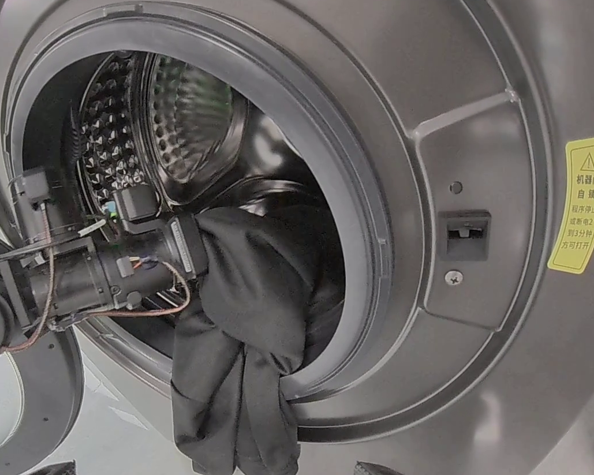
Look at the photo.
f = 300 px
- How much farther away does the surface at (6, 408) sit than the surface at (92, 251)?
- 1.4 inches.
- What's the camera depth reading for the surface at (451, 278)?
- 5.5 inches.
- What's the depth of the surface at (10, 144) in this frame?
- 6.6 inches.
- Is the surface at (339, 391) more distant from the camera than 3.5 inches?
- Yes.
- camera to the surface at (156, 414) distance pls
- 16.2 inches.
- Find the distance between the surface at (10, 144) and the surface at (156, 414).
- 18.2 inches.
